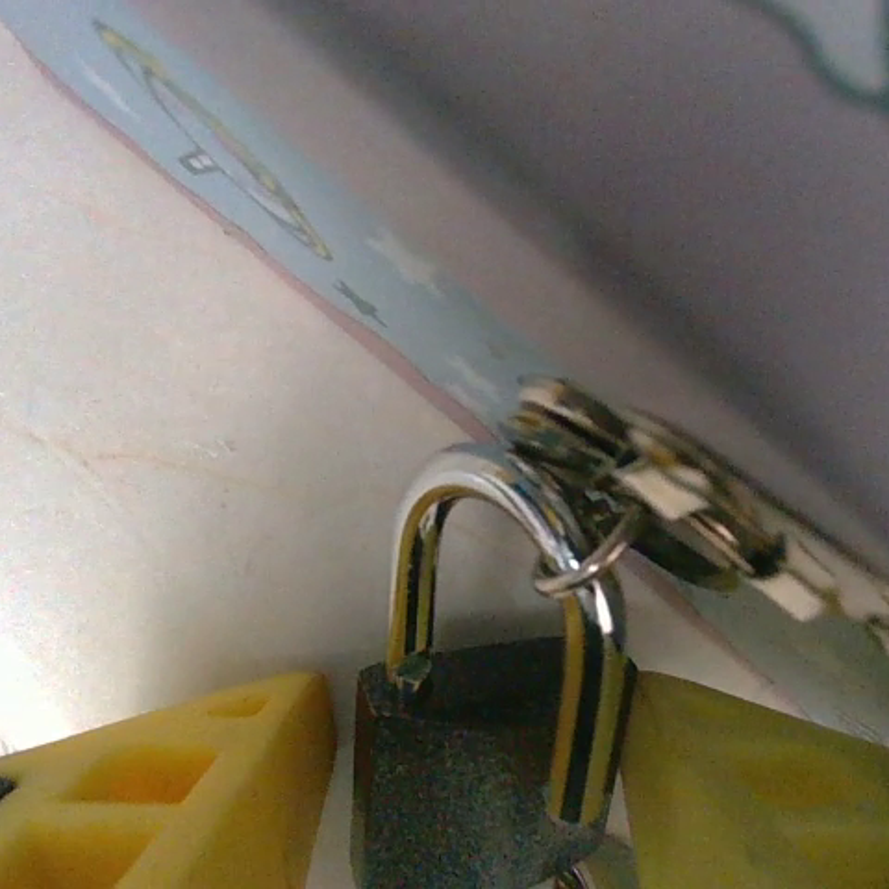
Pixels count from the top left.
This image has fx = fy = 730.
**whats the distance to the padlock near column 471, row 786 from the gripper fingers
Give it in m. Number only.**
0.016

